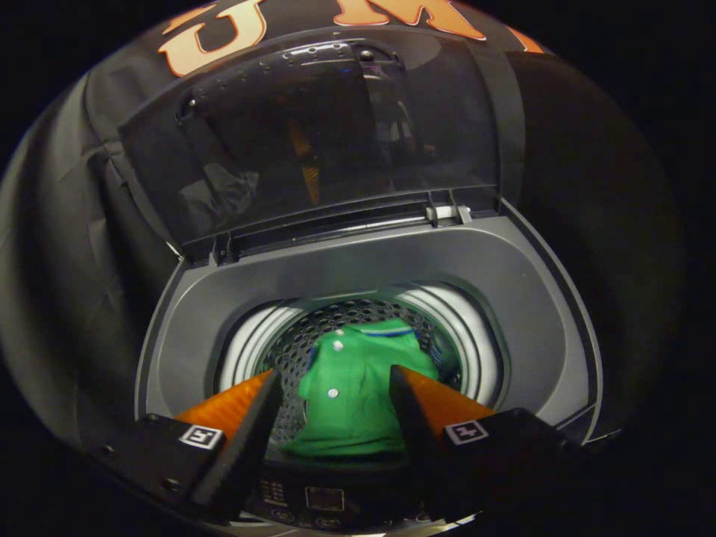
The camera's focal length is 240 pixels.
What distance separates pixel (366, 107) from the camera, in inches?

7.6 inches

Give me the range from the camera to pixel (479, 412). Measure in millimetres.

77 millimetres

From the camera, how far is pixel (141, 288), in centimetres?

45.8 centimetres

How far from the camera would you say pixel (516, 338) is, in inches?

7.5 inches

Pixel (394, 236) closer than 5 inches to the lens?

no

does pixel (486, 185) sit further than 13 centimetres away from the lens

yes

